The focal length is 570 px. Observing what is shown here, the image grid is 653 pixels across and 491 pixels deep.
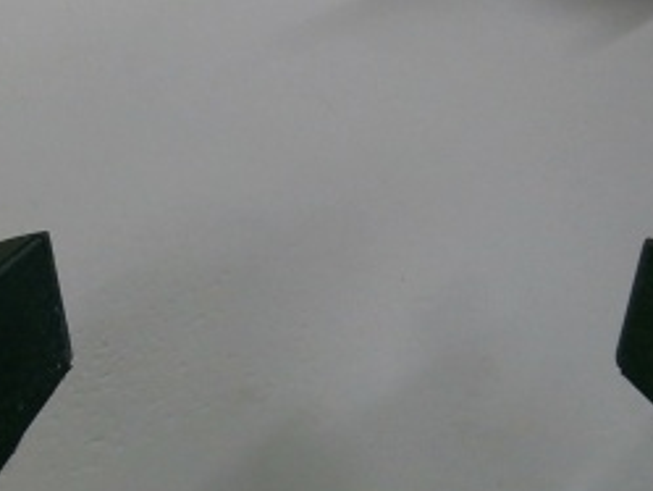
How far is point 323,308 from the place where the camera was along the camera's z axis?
0.557 ft

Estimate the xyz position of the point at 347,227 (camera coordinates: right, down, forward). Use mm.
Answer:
(7, -6, 190)

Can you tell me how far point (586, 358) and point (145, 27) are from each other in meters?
0.229

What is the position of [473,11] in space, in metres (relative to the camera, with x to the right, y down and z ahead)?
(0.069, -0.110, 0.275)

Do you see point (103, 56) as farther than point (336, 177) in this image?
Yes

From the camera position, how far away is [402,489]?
138mm

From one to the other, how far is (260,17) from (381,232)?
0.456 ft

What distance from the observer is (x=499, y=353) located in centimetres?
16.2

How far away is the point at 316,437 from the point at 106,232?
0.320 ft

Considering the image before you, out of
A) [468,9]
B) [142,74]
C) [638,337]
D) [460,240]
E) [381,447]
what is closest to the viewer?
[638,337]

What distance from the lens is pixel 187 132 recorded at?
21.8cm

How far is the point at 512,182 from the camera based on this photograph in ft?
0.671

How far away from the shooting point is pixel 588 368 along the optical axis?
0.523ft

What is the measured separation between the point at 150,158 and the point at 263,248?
0.060m

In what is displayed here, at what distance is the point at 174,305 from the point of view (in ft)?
0.555

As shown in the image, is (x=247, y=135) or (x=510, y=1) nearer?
(x=247, y=135)

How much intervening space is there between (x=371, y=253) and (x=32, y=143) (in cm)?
13.5

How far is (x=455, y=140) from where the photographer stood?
8.57 inches

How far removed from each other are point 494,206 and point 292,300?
78mm

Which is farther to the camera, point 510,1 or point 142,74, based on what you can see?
point 510,1

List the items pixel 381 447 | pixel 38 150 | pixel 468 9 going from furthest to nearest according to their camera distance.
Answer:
1. pixel 468 9
2. pixel 38 150
3. pixel 381 447

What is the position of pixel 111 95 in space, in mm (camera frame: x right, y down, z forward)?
(-88, -61, 230)

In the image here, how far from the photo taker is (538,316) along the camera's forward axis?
170mm
